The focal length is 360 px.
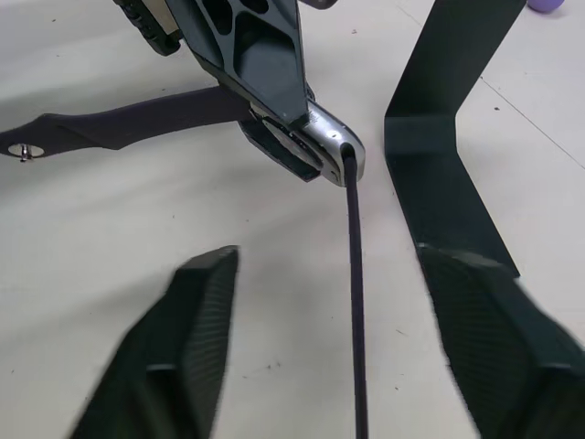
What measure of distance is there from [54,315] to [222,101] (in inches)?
5.14

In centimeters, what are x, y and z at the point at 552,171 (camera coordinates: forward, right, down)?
(25.0, 18.1, -3.4)

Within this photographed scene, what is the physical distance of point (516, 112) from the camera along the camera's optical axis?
0.914 ft

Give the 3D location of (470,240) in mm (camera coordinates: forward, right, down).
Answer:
(205, 101, 12)

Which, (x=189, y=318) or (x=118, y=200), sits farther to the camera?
(x=118, y=200)

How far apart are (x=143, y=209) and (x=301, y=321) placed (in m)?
0.103

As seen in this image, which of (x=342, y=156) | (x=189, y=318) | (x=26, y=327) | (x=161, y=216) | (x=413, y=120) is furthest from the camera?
(x=413, y=120)

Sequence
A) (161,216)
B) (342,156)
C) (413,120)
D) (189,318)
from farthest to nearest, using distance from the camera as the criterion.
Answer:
(413,120) > (161,216) > (342,156) > (189,318)

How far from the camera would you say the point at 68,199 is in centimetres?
19.1

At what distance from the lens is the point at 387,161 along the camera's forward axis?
0.765ft

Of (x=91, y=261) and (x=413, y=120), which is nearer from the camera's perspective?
(x=91, y=261)

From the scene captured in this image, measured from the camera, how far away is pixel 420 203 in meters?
0.216

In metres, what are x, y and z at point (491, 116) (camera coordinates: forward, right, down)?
(0.273, 0.151, -0.079)

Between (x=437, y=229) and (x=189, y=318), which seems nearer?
(x=189, y=318)

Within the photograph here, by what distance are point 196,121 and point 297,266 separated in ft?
0.322

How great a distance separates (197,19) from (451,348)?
0.096 m

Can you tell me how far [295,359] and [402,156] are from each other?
0.147 m

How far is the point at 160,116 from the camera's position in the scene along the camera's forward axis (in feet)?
0.352

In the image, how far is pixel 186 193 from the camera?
0.202 metres

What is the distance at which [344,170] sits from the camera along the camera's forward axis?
0.312 feet

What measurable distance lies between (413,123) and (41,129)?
204 millimetres

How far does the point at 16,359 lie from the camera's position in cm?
15.0

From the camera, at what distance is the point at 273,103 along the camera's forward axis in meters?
0.081
